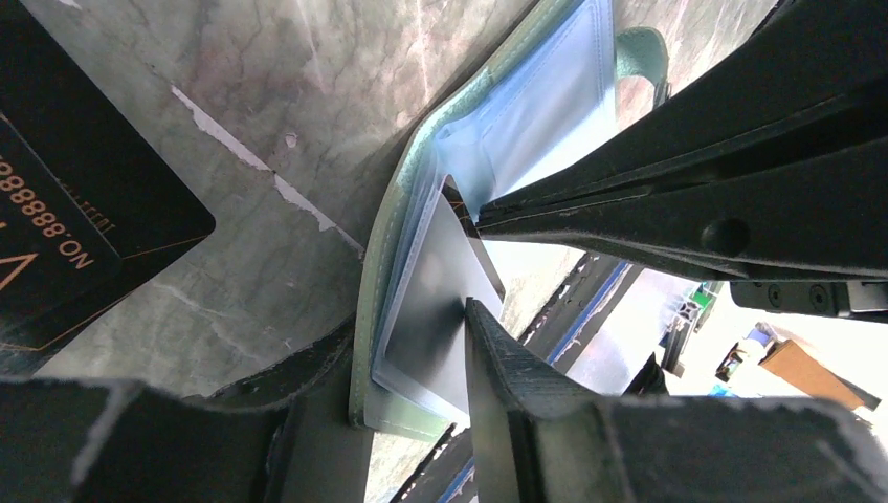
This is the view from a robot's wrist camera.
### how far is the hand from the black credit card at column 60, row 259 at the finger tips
3.8 inches

